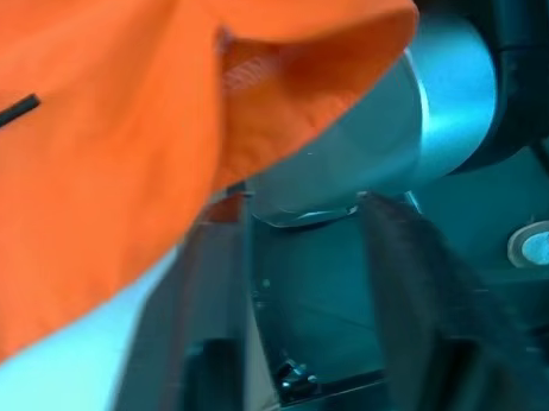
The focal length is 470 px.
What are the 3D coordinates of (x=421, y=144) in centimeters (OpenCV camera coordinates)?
(6.4, -2.7, 20.7)

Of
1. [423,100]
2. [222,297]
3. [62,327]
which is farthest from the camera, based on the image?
[423,100]

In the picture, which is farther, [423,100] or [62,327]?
[423,100]

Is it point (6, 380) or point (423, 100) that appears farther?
point (423, 100)

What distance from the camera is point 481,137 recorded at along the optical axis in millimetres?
224

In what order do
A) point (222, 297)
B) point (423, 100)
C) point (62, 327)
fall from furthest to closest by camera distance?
point (423, 100), point (62, 327), point (222, 297)

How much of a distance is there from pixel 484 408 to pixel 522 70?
20.3 cm

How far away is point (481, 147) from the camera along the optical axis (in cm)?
23.9

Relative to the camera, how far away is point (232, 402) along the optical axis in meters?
0.068

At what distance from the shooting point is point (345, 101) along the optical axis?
0.449ft

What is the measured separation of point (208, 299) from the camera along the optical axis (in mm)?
69

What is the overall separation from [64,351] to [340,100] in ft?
0.354

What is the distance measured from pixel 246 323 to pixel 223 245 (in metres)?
0.015

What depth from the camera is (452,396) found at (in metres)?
0.070

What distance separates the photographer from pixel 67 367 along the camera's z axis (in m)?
0.134

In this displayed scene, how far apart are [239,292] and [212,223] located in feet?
0.058

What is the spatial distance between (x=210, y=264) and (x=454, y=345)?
0.037 m

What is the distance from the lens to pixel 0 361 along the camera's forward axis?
4.72 inches

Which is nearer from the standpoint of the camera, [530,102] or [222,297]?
[222,297]

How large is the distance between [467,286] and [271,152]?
77 millimetres

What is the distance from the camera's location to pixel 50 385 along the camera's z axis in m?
0.133

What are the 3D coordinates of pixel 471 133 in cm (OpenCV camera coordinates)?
(9.1, -3.3, 21.8)

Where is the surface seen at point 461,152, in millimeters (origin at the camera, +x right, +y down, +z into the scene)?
(89, -26, 226)
